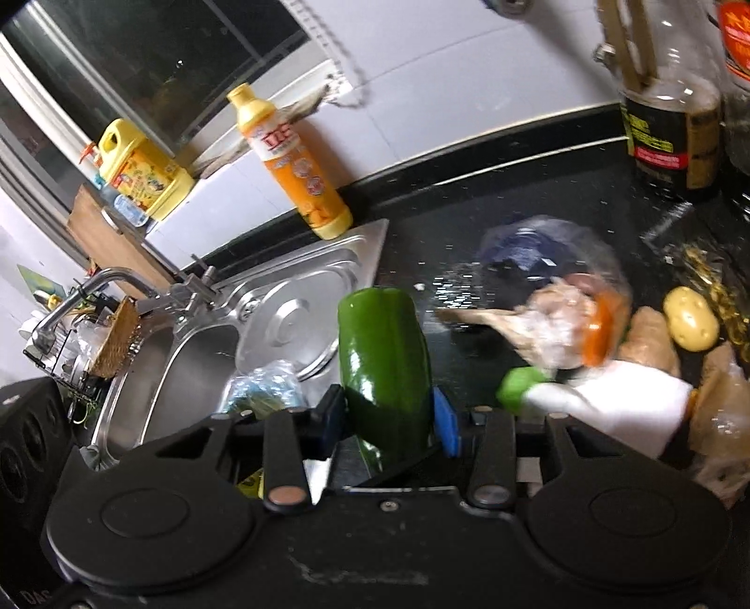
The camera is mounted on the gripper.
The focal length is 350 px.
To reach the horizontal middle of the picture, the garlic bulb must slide left.
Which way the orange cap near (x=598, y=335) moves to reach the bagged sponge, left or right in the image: left.
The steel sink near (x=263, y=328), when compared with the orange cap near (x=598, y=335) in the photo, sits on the left.
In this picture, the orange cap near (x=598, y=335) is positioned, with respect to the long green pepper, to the right.
